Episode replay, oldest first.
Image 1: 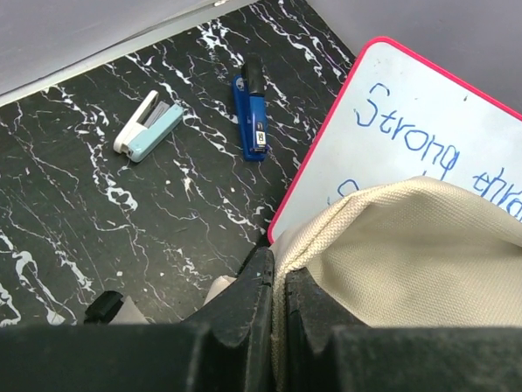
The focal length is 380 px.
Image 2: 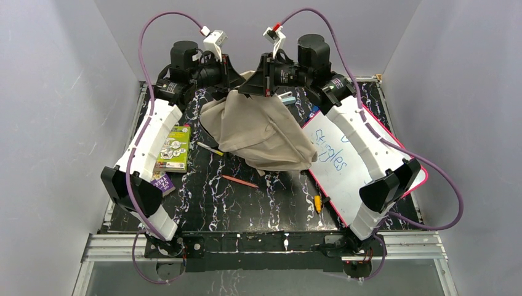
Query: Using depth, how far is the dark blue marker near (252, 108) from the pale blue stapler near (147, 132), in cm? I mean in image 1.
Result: Approx. 15.3 cm.
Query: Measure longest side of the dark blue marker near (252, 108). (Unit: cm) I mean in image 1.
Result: Approx. 14.9 cm.
